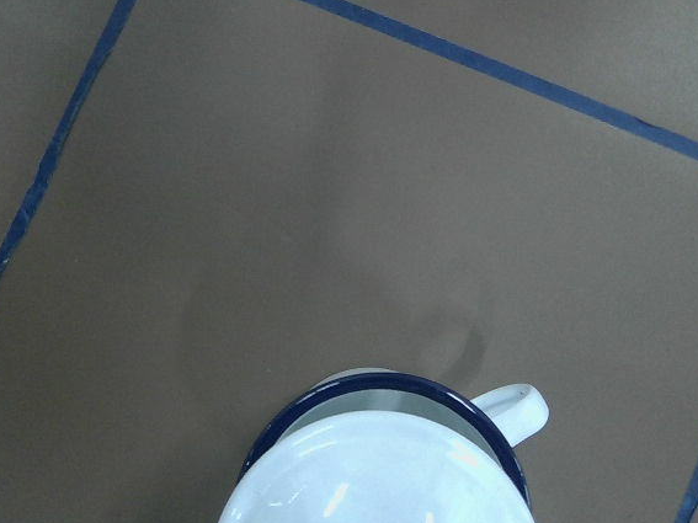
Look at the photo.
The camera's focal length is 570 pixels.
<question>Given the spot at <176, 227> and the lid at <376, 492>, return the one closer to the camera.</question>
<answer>the lid at <376, 492></answer>
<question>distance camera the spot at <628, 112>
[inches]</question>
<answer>~13 inches</answer>
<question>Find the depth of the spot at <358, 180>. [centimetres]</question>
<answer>~32 centimetres</answer>
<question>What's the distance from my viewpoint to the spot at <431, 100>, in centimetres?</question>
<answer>~32 centimetres</answer>
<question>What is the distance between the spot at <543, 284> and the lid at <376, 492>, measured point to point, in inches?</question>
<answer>~7 inches</answer>
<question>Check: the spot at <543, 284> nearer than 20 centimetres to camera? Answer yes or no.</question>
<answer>no</answer>
